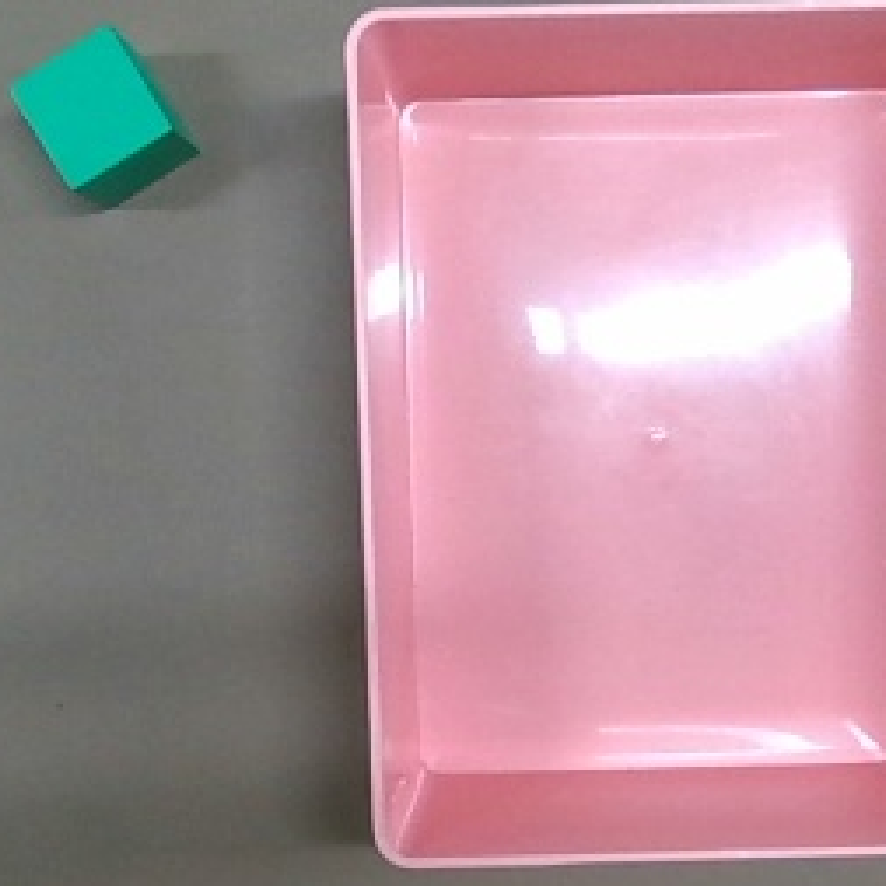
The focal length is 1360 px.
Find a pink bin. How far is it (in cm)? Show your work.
Location: (681, 842)
Edge pixels: (674, 6), (691, 861)
Size in the image = √((691 - 674)² + (861 - 6)²) = 855 px
True size ≈ 32.4 cm
Depth = focal length × true size / size in the image = 1360 × 32.4 / 855 = 51.5 cm
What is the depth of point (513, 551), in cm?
61.0
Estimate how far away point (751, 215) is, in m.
0.591
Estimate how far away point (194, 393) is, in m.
0.601
